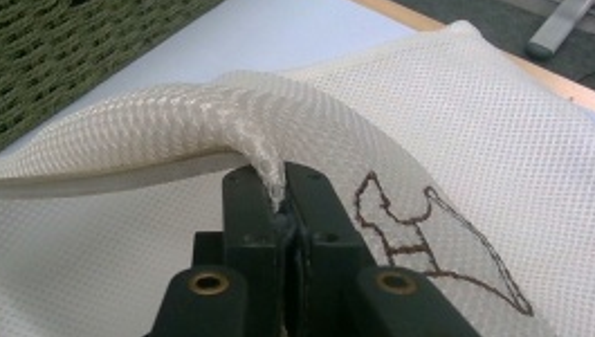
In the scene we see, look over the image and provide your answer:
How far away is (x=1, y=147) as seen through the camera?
1.011 ft

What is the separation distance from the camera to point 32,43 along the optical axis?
11.42 inches

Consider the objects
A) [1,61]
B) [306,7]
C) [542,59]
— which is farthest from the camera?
[542,59]

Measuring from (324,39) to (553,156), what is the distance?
18.3 cm

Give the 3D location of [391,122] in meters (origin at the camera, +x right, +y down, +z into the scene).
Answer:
(0.063, -0.032, 0.350)

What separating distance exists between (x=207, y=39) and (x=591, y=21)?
144.3 centimetres

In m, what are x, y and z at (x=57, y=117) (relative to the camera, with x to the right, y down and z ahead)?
(-0.174, -0.037, 0.334)

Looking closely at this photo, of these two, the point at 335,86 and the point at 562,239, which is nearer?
the point at 562,239

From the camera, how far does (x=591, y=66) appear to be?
1.382 metres

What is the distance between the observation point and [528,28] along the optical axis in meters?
1.447

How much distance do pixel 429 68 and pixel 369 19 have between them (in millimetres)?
77

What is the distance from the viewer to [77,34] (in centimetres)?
31.5

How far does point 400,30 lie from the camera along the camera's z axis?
1.358ft

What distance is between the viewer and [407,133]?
346 mm

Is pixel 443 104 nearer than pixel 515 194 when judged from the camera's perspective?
No

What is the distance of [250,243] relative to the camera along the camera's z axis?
0.256 feet

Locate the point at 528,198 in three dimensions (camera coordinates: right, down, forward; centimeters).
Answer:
(14.1, 1.9, 32.2)

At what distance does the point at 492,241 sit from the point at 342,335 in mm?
248

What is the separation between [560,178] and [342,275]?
295 millimetres

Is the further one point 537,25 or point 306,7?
point 537,25

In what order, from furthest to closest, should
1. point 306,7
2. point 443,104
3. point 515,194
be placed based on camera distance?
1. point 306,7
2. point 443,104
3. point 515,194

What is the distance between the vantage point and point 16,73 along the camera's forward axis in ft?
0.957

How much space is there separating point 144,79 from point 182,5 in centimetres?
7.0
